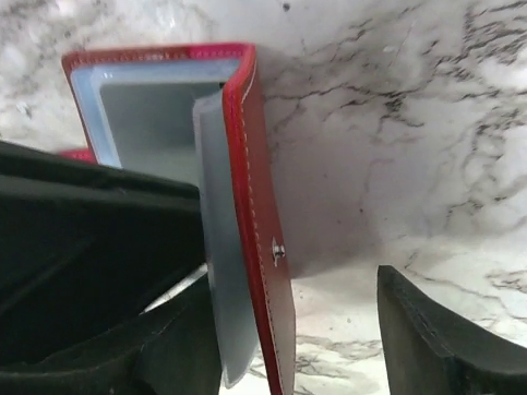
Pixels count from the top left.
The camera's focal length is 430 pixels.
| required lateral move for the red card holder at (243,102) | Left |
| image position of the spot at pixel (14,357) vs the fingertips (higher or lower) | Lower |
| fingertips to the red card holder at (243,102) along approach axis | 13 millimeters |
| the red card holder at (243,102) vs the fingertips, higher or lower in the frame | Higher |
